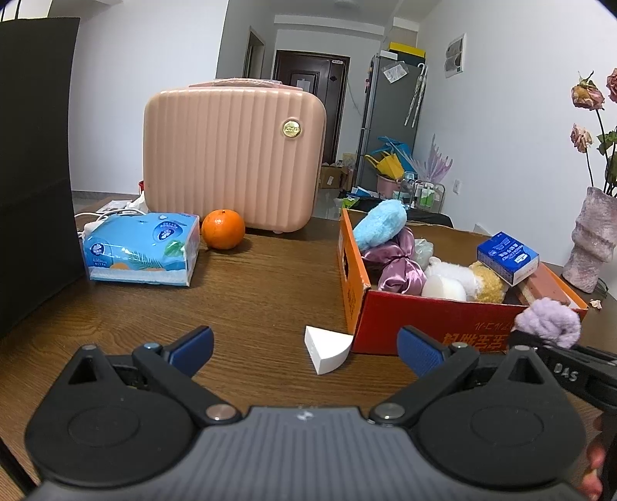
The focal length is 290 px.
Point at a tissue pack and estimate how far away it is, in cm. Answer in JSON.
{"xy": [155, 247], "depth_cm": 29.0}
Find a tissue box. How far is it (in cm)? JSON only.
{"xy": [504, 254], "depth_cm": 29.8}
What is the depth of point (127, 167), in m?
2.557
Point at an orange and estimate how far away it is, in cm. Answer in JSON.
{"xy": [221, 227], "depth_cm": 38.8}
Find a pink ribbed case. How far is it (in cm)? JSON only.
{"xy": [217, 148], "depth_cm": 40.9}
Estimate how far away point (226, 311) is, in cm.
29.0
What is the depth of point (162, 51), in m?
2.004
